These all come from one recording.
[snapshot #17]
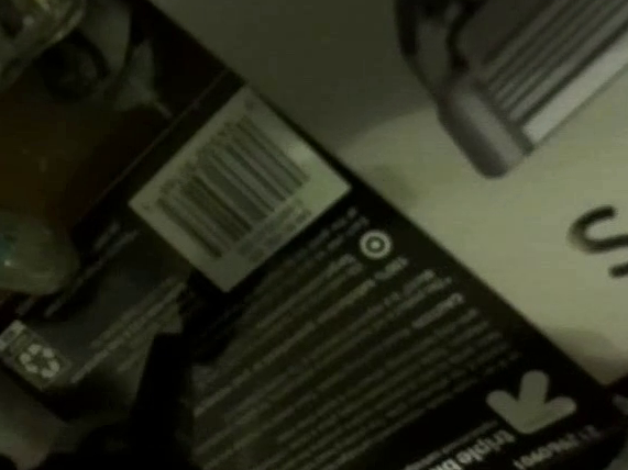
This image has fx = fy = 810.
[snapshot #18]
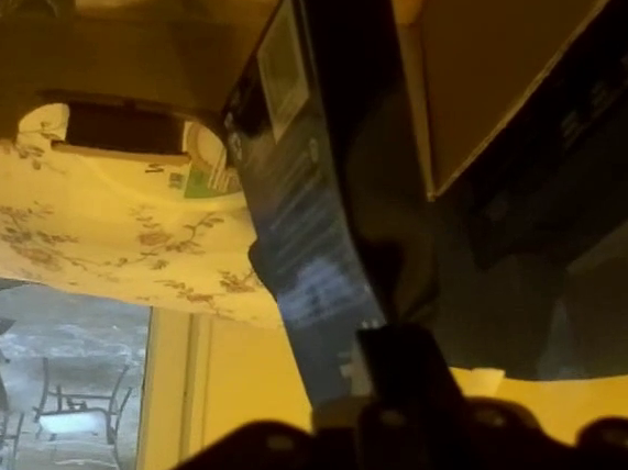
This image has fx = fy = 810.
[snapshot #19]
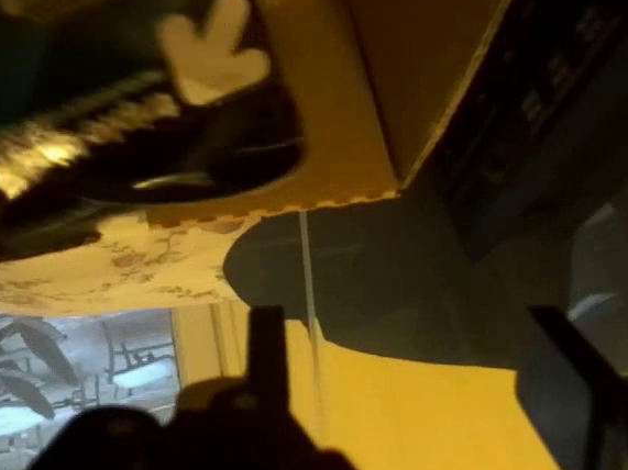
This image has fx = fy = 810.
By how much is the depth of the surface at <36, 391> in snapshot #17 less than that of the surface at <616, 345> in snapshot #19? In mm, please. 115
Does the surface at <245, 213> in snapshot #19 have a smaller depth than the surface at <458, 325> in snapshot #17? no
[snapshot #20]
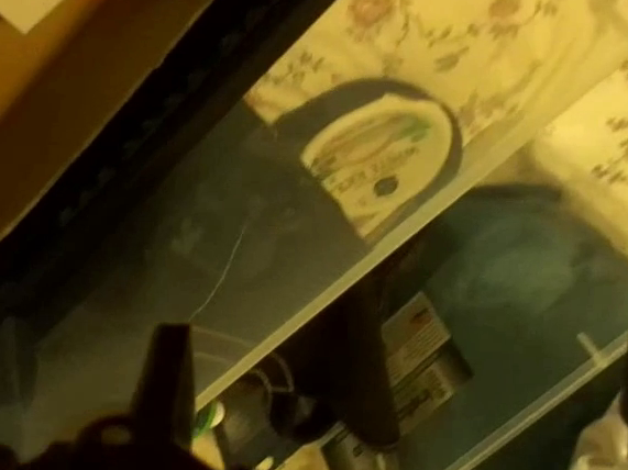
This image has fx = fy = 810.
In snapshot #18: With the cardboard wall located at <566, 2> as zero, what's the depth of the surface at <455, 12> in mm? 85
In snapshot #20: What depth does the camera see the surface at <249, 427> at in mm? 717
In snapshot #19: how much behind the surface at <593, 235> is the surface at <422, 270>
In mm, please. 67
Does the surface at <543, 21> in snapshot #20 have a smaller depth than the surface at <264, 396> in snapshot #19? no
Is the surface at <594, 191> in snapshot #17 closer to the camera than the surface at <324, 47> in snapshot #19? yes
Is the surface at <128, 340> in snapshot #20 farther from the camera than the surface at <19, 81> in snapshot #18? yes
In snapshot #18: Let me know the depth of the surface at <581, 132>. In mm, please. 309
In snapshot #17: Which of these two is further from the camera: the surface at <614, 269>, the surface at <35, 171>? surface at <35, 171>
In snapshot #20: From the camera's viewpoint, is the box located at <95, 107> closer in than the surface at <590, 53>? yes
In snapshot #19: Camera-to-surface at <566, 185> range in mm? 277
